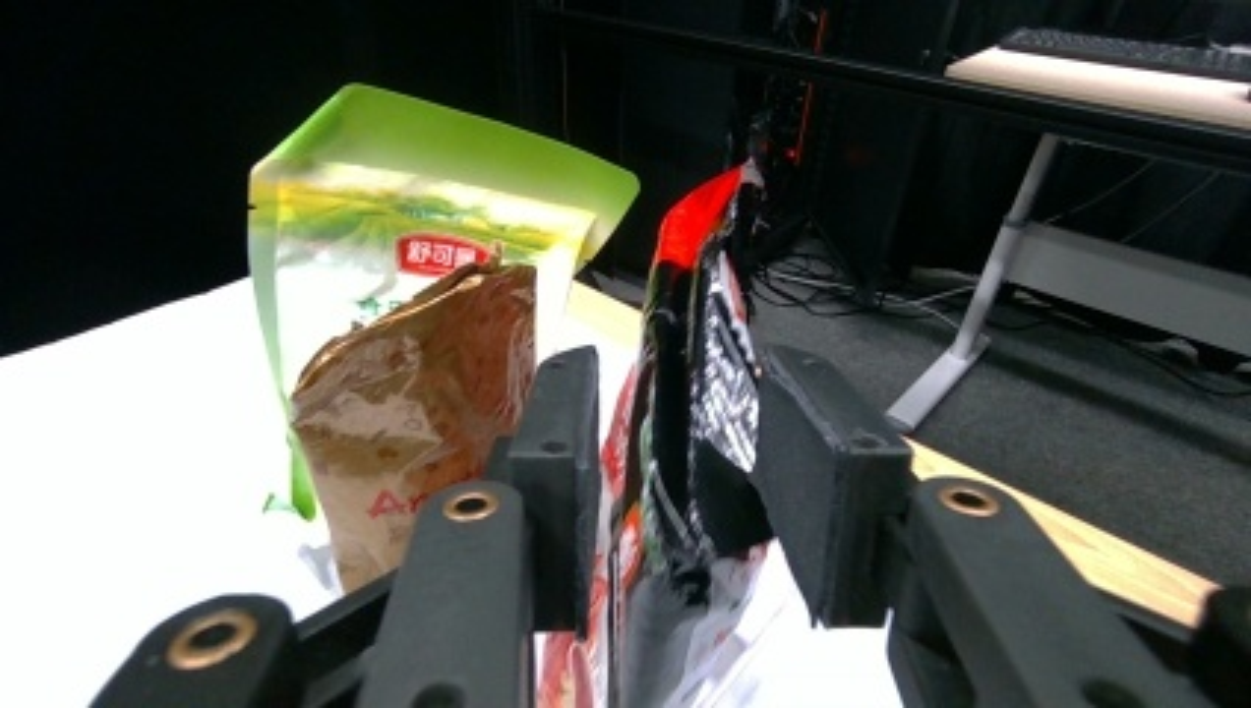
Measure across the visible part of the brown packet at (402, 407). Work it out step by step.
Real span: about 10.7 cm
Edge pixels: (320, 499), (531, 265)
Span in pixels = sqrt((531 - 320)^2 + (499 - 265)^2) = 315 px
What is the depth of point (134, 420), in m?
0.399
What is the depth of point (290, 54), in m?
1.162
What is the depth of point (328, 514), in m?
0.224
